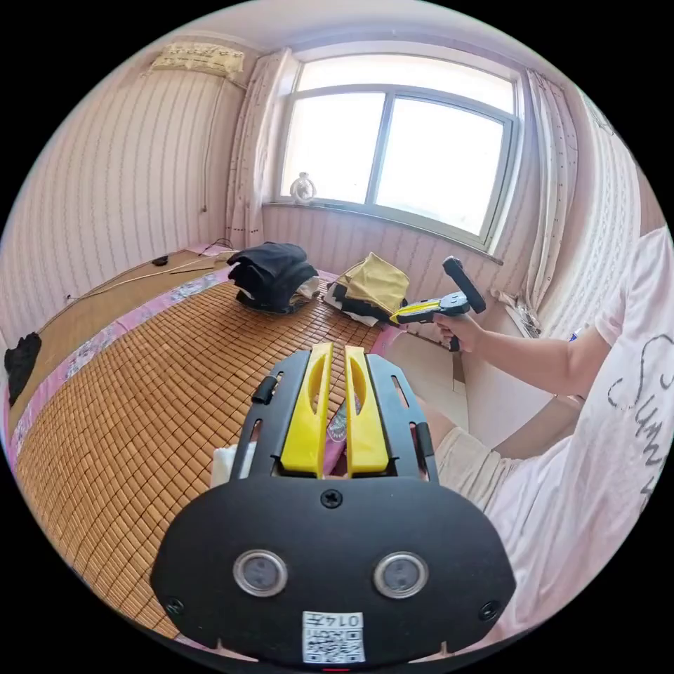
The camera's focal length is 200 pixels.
1. Tell me the distance from the camera to the spot at 397,180. (Unit: inches) Answer in JSON.
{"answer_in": 48.2}
2. Depth of the spot at 240,322 from the viewer? (Unit: inches) Answer in JSON.
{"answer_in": 25.6}
3. checking depth order, the spot at 364,232 or the spot at 237,364 nearer the camera? Answer in JSON.
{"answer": "spot at 237,364"}
